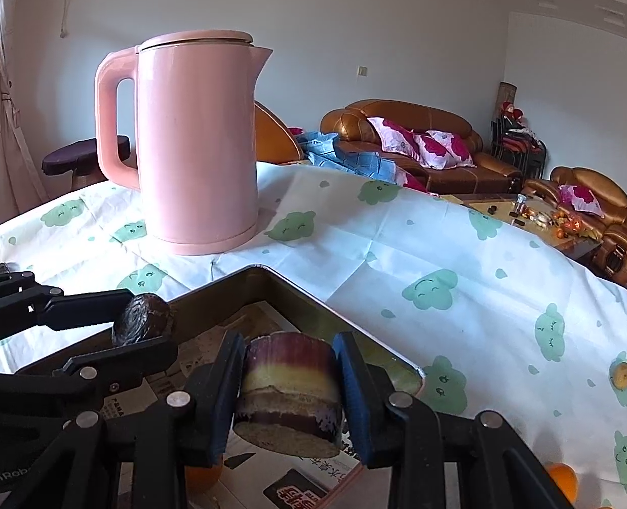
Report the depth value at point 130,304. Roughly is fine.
14 cm
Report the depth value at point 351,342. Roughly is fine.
11 cm
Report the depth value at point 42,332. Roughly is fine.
18 cm
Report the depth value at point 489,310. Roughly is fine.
27 cm
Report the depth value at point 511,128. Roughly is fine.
311 cm
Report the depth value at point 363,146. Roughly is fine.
223 cm
